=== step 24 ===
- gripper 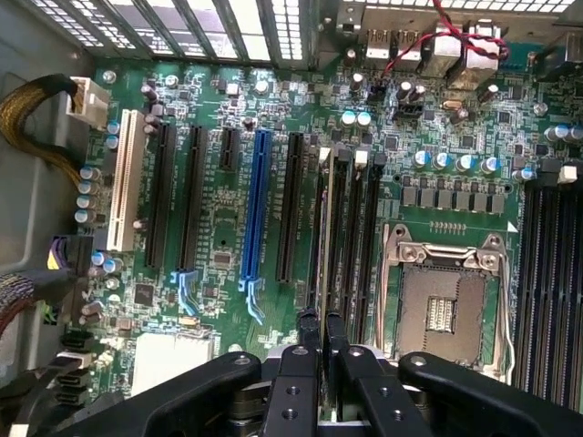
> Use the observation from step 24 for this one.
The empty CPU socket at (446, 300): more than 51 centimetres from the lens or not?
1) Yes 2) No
2
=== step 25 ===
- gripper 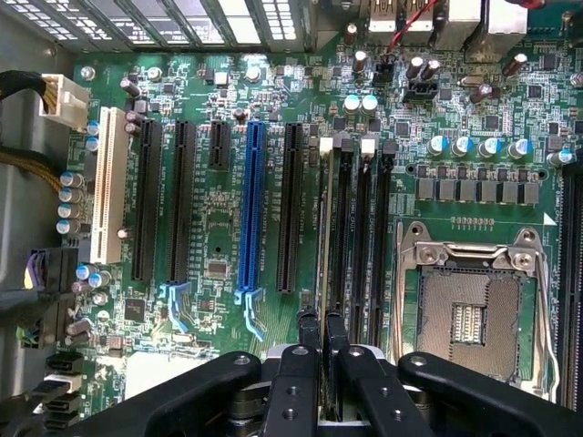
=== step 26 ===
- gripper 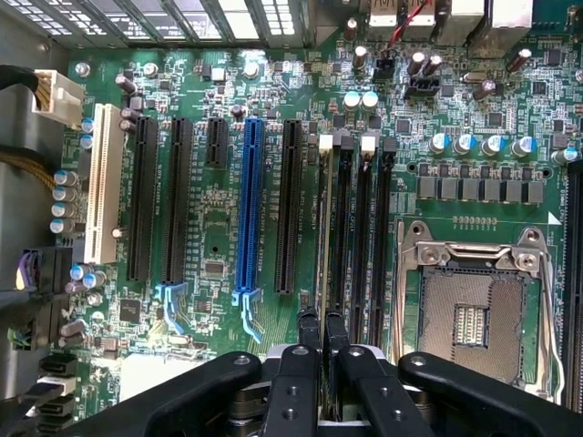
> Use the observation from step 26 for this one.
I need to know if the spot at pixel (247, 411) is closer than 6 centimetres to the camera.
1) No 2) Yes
1
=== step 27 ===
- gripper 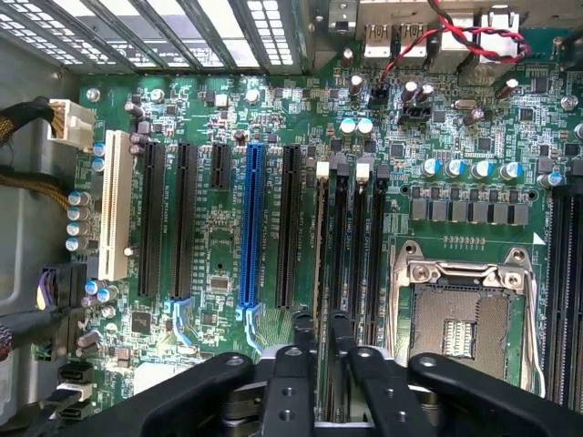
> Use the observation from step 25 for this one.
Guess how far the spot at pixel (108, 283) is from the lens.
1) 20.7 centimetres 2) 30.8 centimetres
1
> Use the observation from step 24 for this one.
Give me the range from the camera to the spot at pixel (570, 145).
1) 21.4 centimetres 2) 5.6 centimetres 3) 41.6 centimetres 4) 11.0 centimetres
1
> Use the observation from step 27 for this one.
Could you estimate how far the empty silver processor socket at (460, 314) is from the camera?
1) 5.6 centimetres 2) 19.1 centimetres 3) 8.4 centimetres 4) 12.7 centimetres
2
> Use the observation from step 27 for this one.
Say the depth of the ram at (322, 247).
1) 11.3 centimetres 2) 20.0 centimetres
2
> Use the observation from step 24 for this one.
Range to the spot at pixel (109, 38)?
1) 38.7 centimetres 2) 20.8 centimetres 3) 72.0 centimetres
2
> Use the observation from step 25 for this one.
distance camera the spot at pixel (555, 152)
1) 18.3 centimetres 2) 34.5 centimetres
1
